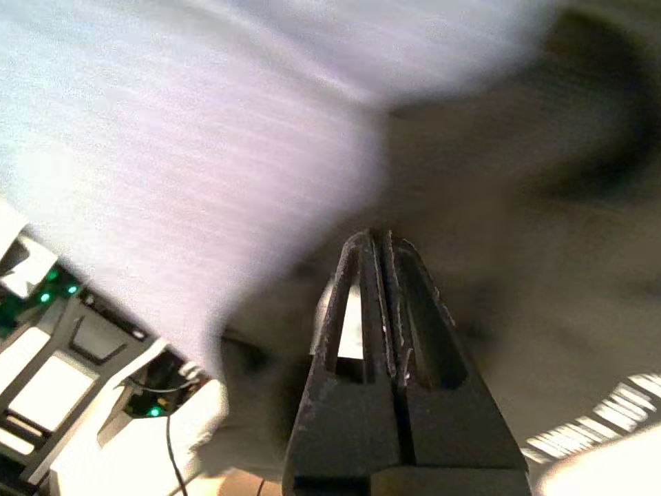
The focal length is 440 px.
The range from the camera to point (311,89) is 13.8 cm.
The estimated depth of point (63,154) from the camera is 16.6 cm.
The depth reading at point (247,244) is 17.7 cm.
